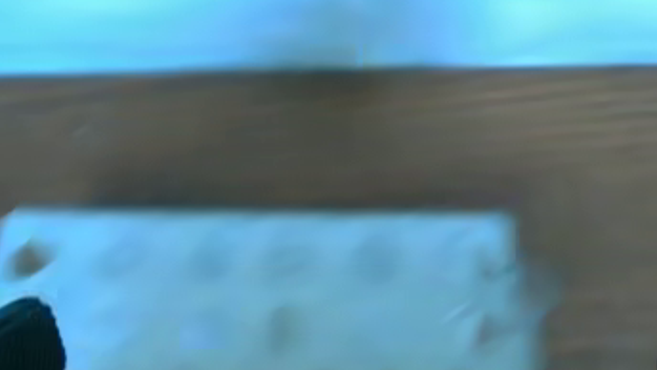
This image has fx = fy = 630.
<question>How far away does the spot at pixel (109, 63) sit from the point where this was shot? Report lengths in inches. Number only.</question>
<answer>14.3</answer>
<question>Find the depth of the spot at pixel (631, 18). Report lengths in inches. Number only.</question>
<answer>12.5</answer>
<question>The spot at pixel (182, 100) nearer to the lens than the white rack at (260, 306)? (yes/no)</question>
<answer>No.</answer>
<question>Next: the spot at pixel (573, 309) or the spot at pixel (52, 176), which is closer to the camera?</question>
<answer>spot at pixel (573, 309)</answer>
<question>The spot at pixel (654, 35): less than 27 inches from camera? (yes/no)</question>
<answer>Yes.</answer>
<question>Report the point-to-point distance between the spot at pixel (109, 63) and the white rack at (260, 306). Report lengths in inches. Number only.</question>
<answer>8.6</answer>
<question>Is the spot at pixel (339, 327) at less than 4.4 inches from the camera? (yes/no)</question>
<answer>No.</answer>
